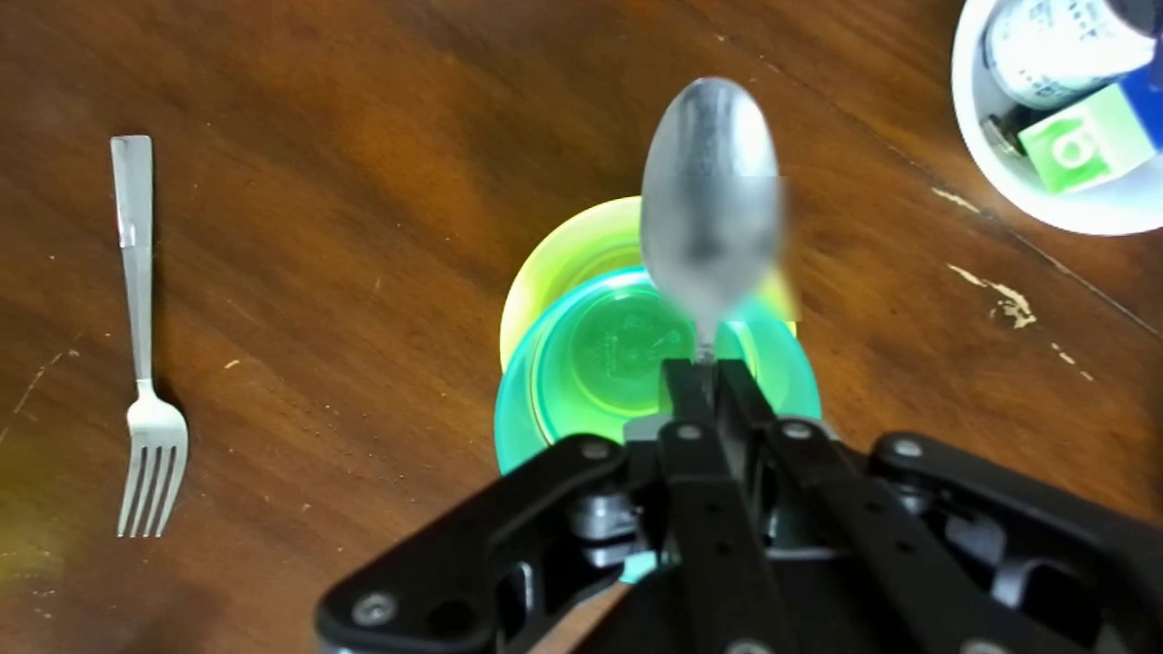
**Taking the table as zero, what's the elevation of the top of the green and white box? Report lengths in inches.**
2.0

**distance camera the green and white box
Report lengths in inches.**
10.2

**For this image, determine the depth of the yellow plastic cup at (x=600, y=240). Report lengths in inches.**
10.5

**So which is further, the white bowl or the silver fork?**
silver fork

